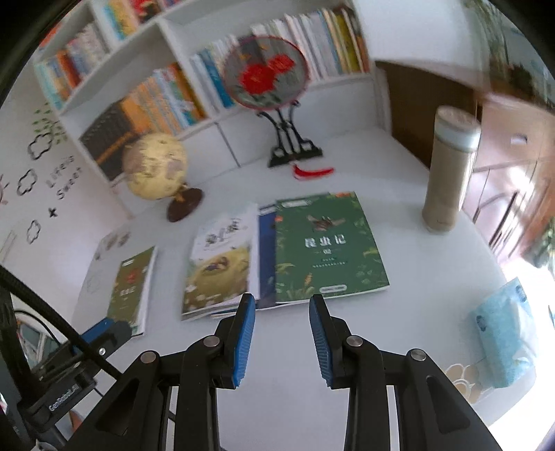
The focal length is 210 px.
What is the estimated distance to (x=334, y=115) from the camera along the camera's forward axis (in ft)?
1.755

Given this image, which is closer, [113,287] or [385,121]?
[113,287]

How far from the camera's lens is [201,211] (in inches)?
22.01

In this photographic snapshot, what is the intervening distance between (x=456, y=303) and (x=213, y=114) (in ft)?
2.283

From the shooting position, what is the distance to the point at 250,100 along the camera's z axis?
0.438m

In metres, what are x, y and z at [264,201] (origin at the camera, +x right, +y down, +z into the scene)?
(-0.038, -0.105, 0.492)

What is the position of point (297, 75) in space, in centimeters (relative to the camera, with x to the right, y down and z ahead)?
(3.9, -38.9, 37.2)

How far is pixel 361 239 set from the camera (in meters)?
0.332

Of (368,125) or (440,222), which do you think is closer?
(440,222)

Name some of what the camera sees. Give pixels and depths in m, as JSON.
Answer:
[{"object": "white-and-yellow illustrated book", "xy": [222, 263], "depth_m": 0.369}, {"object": "blue book", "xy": [266, 256], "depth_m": 0.363}, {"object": "white bookshelf", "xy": [222, 117], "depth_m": 0.516}]

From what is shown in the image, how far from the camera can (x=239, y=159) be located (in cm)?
62.9

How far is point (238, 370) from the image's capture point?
0.068 metres

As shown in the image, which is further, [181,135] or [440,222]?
[181,135]

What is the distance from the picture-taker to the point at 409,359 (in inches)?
2.42

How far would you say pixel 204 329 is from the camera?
0.333 m

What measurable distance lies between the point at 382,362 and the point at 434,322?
0.246m

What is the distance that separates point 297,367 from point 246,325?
0.213m

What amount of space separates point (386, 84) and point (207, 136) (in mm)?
562
